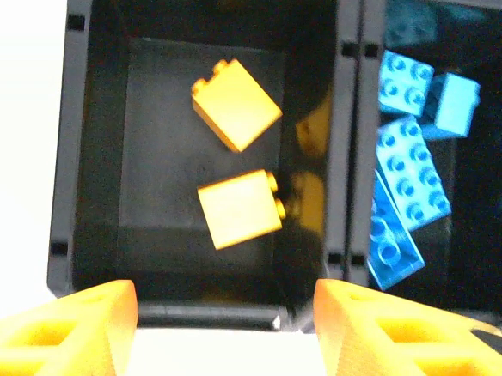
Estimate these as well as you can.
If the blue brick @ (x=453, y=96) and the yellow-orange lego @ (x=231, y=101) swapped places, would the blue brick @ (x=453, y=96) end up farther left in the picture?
yes
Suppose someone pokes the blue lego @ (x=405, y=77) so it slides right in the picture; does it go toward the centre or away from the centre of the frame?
away from the centre
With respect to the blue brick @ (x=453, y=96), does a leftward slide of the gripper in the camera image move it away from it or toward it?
away from it
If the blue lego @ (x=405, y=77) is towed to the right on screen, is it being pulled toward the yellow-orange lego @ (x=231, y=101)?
no
